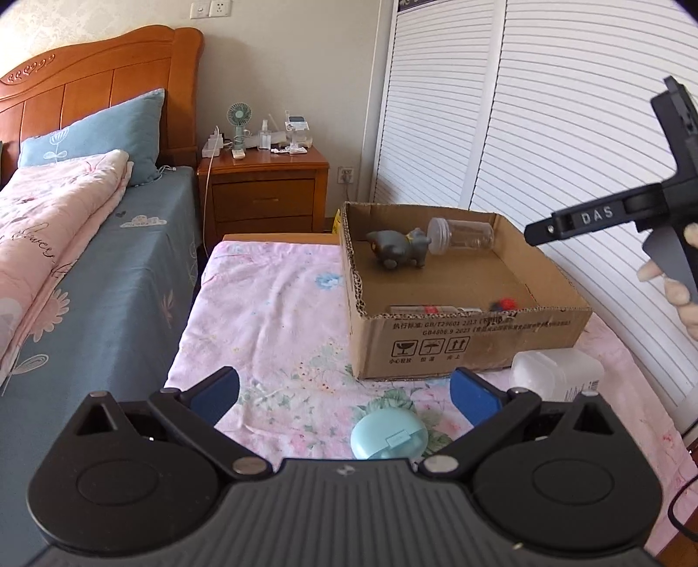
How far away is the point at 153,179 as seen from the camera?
92.8 centimetres

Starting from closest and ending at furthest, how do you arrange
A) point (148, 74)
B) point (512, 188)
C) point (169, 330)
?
point (169, 330)
point (512, 188)
point (148, 74)

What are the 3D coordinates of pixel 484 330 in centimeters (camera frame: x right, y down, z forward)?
(11.7, 3.2, 25.9)

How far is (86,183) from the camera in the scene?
62.2 centimetres

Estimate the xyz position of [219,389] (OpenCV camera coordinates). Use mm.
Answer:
(-49, 37, 115)

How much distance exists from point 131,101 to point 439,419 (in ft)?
4.32

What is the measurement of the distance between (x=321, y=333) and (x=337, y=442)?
0.402 ft

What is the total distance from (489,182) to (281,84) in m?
1.01

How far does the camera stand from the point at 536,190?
0.62m

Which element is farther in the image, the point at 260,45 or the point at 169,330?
the point at 260,45

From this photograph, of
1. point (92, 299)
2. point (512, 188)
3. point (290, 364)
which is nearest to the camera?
point (290, 364)

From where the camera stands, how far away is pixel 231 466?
0.192ft

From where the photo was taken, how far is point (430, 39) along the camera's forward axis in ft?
2.90

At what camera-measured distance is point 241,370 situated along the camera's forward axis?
27.8 centimetres

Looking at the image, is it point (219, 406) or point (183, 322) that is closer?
point (219, 406)

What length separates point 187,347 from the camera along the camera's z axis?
29.1cm

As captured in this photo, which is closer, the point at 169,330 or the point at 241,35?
the point at 169,330

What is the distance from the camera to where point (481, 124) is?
2.425 feet

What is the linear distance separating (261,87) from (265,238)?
110.1 centimetres

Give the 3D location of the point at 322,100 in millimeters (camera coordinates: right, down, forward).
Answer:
(-112, -881, 1303)

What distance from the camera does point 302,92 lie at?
125.3 centimetres

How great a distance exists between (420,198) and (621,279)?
2.728 ft

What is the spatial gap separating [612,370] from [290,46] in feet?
5.03
